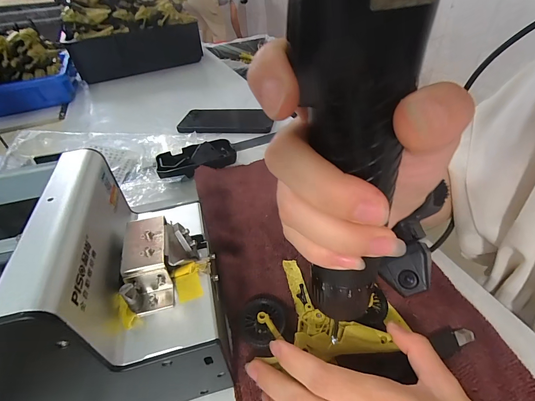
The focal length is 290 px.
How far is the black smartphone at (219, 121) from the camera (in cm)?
52.8
